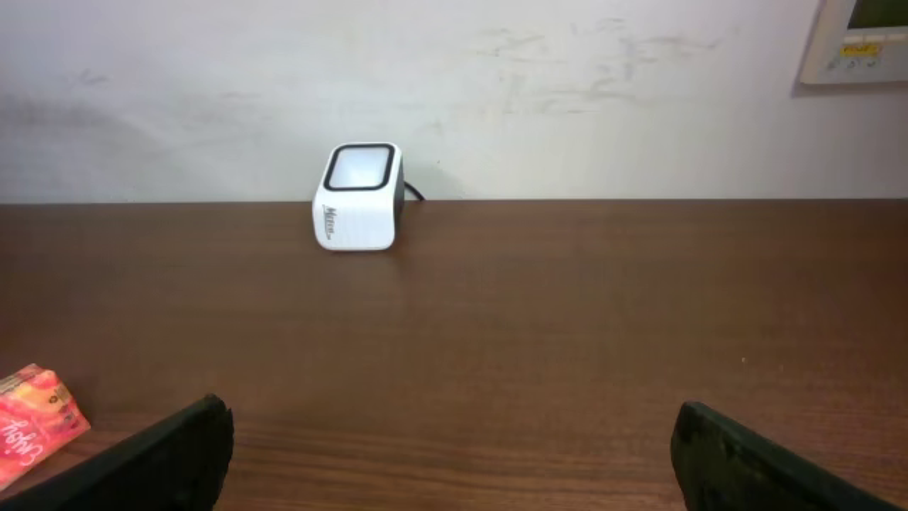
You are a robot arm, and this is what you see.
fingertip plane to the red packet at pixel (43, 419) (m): 0.141
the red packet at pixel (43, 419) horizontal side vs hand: left
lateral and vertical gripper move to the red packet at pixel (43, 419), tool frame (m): left by 0.254 and down by 0.140
